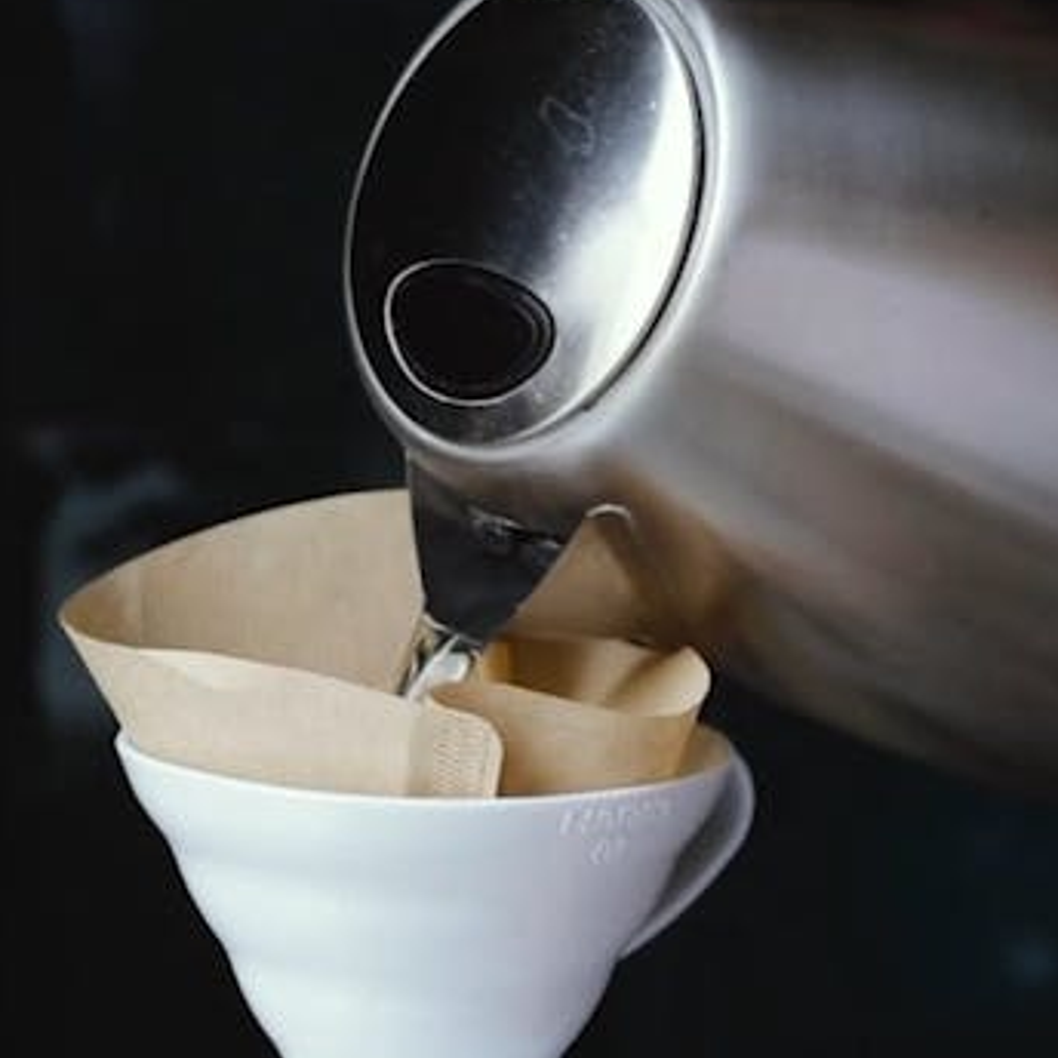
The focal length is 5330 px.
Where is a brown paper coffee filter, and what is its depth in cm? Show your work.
Pixel: (336, 653)
Edges: (66, 610), (693, 727)
Span in pixels = sqrt((693 - 66)^2 + (727 - 610)^2) = 638 px
True span: about 12.3 cm
Depth = focal length * true span / span in pixels = 5330 * 12.3 / 638 = 102.8 cm
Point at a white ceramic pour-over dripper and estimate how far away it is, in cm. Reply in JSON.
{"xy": [425, 1001], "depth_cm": 99.4}
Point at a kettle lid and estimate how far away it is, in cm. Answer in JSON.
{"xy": [527, 198], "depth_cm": 99.9}
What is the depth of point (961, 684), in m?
1.062
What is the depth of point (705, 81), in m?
0.997
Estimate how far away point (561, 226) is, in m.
0.995
